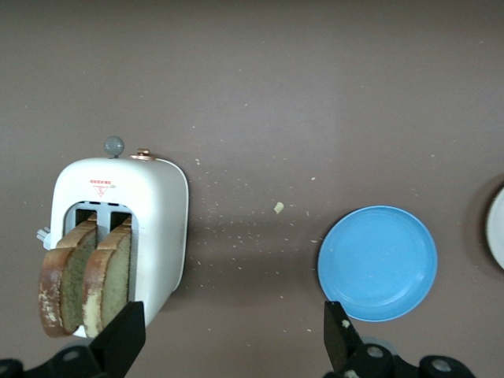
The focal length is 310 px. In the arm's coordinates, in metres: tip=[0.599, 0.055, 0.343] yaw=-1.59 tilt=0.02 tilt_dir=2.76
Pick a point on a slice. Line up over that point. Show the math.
Slice: pixel (64, 265)
Where the gripper would land: (250, 206)
Error right in the picture ≈ -0.179 m
Error up in the picture ≈ -0.020 m
Picture right, in the arm's axes = (cos(yaw), sin(yaw)) = (cos(-1.59), sin(-1.59)) = (-0.019, -1.000)
Picture up, in the arm's axes = (-sin(yaw), cos(yaw)) = (1.000, -0.019)
Move = error right × picture right + error up × picture up = -0.179 × (-0.019, -1.000) + (-0.020) × (1.000, -0.019) = (-0.017, 0.179) m
Goal = tip + move = (0.599, 0.055) + (-0.017, 0.179) = (0.582, 0.234) m
Distance to move = √((-0.017)² + 0.179²) = 0.180 m
Already lined up (within 0.02 m)? 0.180 ≥ 0.02, so no
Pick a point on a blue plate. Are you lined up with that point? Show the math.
Blue plate: pixel (379, 255)
Where the gripper would land: (250, 206)
Error right in the picture ≈ 0.218 m
Error up in the picture ≈ -0.091 m
Picture right, in the arm's axes = (cos(yaw), sin(yaw)) = (cos(-1.59), sin(-1.59)) = (-0.019, -1.000)
Picture up, in the arm's axes = (-sin(yaw), cos(yaw)) = (1.000, -0.019)
Move = error right × picture right + error up × picture up = 0.218 × (-0.019, -1.000) + (-0.091) × (1.000, -0.019) = (-0.095, -0.216) m
Goal = tip + move = (0.599, 0.055) + (-0.095, -0.216) = (0.504, -0.161) m
Distance to move = √((-0.095)² + (-0.216)²) = 0.236 m
Lined up (within 0.02 m)? 0.236 ≥ 0.02, so no
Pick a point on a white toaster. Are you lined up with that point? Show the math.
White toaster: pixel (144, 187)
Where the gripper would land: (250, 206)
Error right in the picture ≈ -0.118 m
Error up in the picture ≈ 0.050 m
Picture right, in the arm's axes = (cos(yaw), sin(yaw)) = (cos(-1.59), sin(-1.59)) = (-0.019, -1.000)
Picture up, in the arm's axes = (-sin(yaw), cos(yaw)) = (1.000, -0.019)
Move = error right × picture right + error up × picture up = -0.118 × (-0.019, -1.000) + 0.050 × (1.000, -0.019) = (0.052, 0.117) m
Goal = tip + move = (0.599, 0.055) + (0.052, 0.117) = (0.651, 0.172) m
Distance to move = √(0.052² + 0.117²) = 0.128 m
Lined up (within 0.02 m)? 0.128 ≥ 0.02, so no
